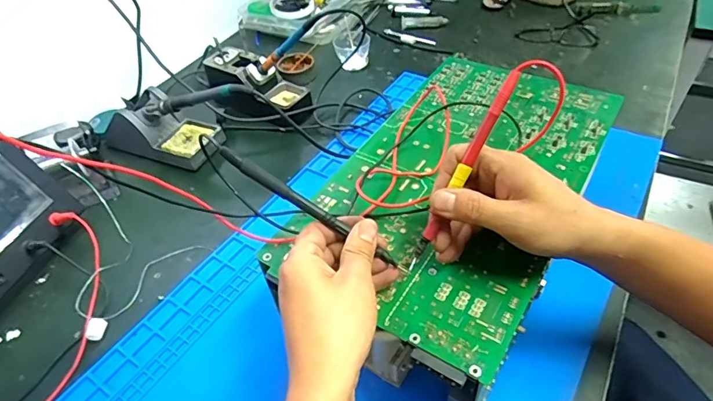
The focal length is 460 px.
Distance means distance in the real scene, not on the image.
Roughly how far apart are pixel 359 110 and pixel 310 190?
0.184 meters

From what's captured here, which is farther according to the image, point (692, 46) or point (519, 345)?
point (692, 46)

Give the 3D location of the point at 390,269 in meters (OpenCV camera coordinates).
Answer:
(0.026, 0.052, 0.351)

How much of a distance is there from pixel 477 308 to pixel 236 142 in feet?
1.769

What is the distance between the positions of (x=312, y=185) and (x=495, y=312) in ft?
1.165

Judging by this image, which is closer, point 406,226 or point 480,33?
point 406,226

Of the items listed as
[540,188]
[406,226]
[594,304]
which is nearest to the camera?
[540,188]

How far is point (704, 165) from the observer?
5.454 feet

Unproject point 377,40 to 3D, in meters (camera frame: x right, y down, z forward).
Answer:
(0.041, -0.312, 0.899)

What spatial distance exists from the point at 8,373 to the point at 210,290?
21.1 cm

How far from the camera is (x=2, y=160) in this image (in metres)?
0.521

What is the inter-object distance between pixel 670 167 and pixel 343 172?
5.265 ft

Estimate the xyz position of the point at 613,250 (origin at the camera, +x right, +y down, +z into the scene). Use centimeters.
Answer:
(18.5, 3.6, 33.1)

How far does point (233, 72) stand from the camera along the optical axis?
0.728m

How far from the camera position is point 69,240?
0.578m

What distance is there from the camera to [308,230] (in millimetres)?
335

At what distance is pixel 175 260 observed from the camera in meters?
0.557

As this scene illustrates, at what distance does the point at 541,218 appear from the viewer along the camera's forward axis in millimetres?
318

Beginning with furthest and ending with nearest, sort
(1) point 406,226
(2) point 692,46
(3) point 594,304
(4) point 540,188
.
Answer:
(2) point 692,46, (3) point 594,304, (1) point 406,226, (4) point 540,188

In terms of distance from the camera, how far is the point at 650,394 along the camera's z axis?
22.64 inches

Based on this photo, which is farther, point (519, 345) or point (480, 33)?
point (480, 33)

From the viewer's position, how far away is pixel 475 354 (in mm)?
318

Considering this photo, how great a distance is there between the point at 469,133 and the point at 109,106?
0.635 m
